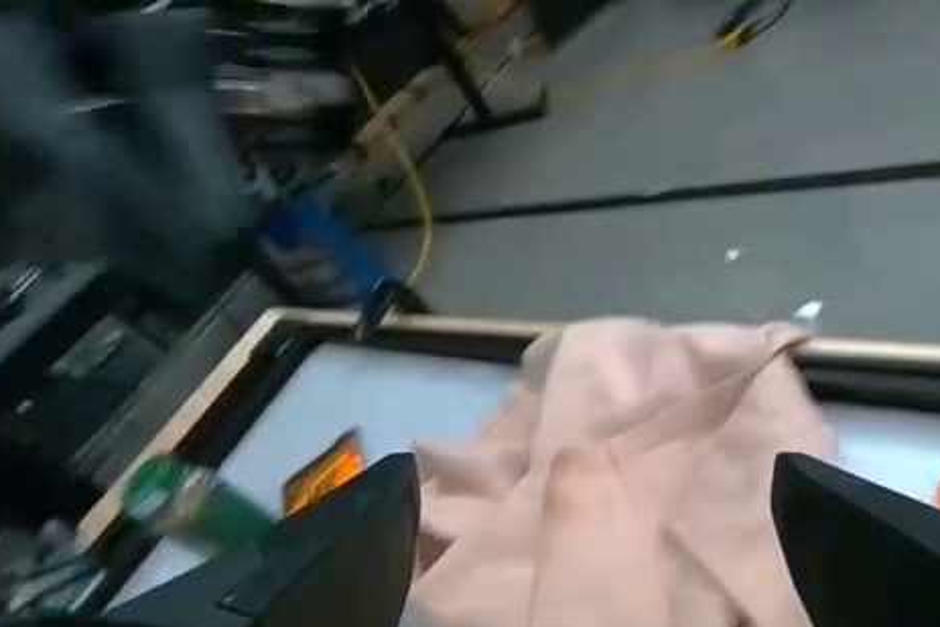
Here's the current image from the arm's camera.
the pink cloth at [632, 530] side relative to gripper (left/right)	Right
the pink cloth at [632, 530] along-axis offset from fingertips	18.9 cm
